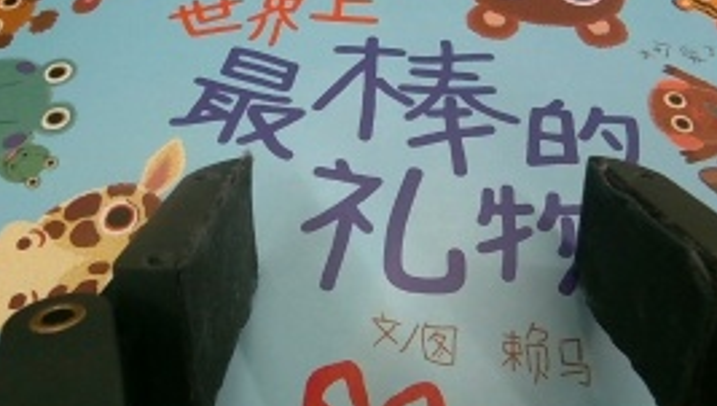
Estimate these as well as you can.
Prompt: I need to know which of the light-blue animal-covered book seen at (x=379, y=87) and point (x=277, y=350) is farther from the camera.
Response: The light-blue animal-covered book seen at (x=379, y=87).

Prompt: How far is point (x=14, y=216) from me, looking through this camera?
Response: 11.6 cm.

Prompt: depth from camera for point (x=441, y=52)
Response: 13.7 cm.

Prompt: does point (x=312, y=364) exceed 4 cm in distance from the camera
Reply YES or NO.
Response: YES.

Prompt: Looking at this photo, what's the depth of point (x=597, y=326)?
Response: 10.2 cm.

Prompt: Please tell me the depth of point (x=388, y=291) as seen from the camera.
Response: 10.6 cm.

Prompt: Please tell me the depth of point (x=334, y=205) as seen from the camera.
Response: 11.6 cm.

